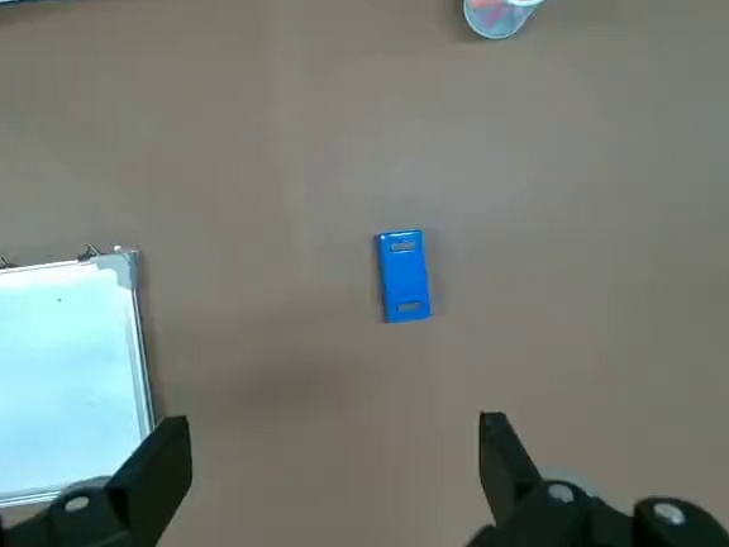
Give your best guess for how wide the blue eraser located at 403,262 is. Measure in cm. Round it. I'd put it at 5 cm.
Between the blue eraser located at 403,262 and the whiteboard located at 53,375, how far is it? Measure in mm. About 459 mm apart.
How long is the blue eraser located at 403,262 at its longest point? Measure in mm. Best guess, 107 mm.
